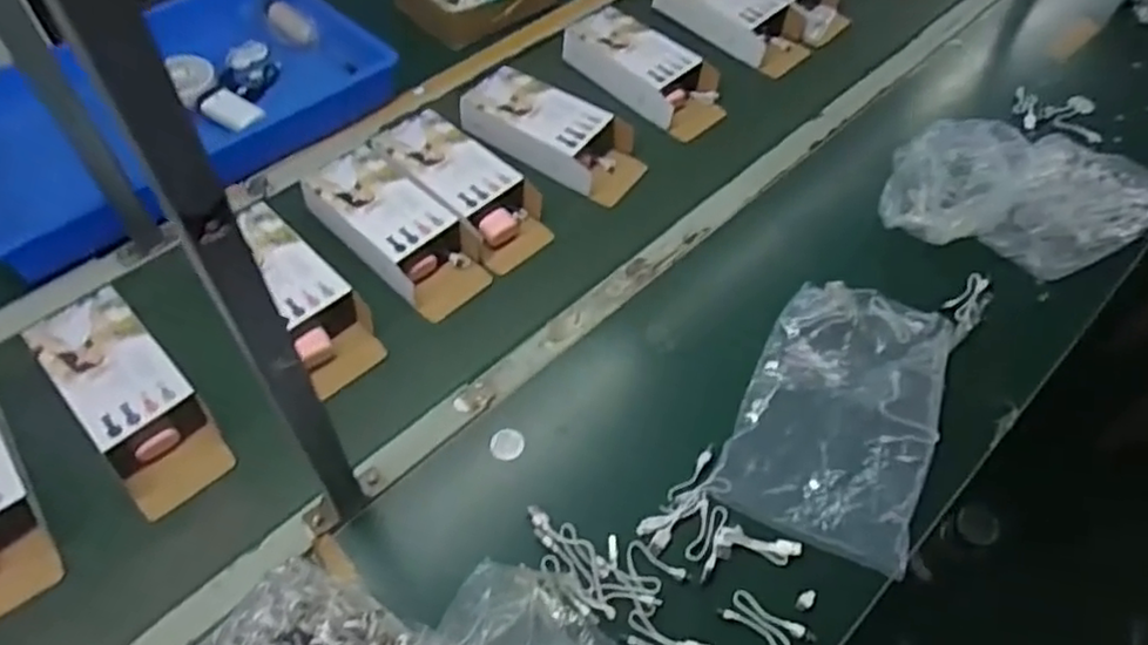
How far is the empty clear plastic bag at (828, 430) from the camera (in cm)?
82.1
